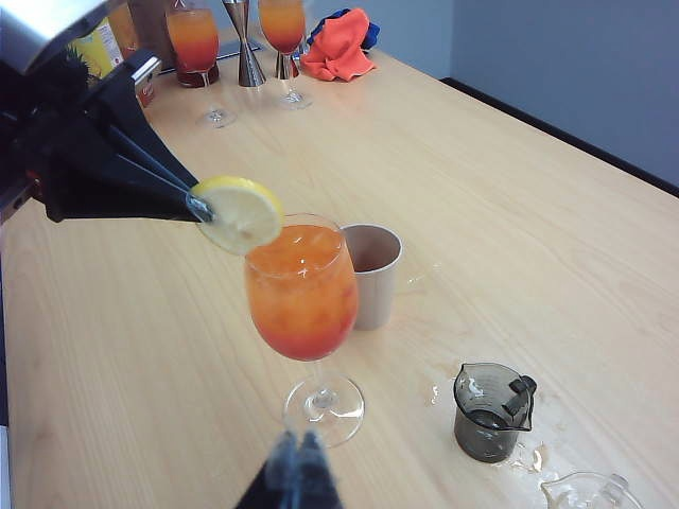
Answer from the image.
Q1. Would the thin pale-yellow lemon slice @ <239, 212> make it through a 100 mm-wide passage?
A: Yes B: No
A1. A

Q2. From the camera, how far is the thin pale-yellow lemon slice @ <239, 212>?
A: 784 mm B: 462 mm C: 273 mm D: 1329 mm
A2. C

